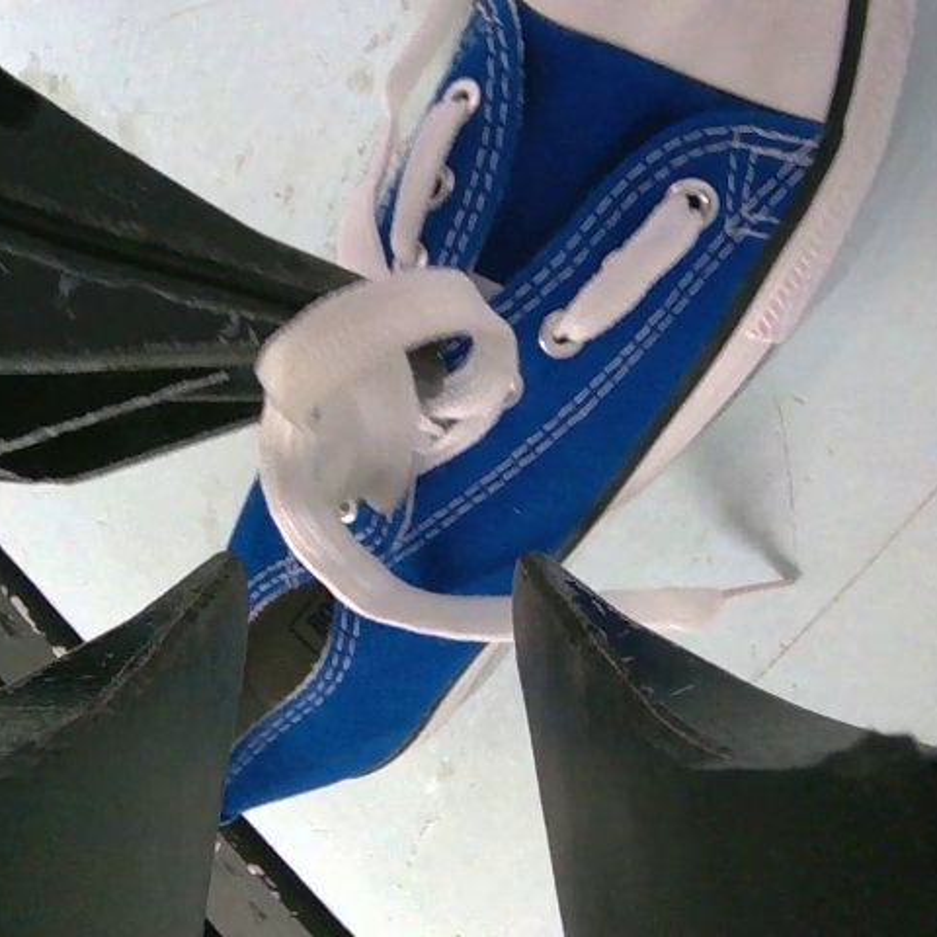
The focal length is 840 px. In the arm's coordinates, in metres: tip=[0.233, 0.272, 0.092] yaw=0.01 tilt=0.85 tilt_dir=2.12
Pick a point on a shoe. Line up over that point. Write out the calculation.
Shoe: at (606, 225)
Where the gripper would land: (459, 527)
Error right in the image ≈ 0.027 m
Error up in the image ≈ 0.061 m
Image right, in the arm's axes = (cos(yaw), sin(yaw)) = (cos(0.01), sin(0.01)) = (1.000, 0.010)
Image up, in the arm's axes = (-sin(yaw), cos(yaw)) = (-0.010, 1.000)
Move = error right × image right + error up × image up = 0.027 × (1.000, 0.010) + 0.061 × (-0.010, 1.000) = (0.026, 0.061) m
Target = tip + move = (0.233, 0.272) + (0.026, 0.061) = (0.259, 0.333) m
Distance to move = √(0.026² + 0.061²) = 0.066 m
Lined up already (within 0.02 m)? 0.066 ≥ 0.02, so no
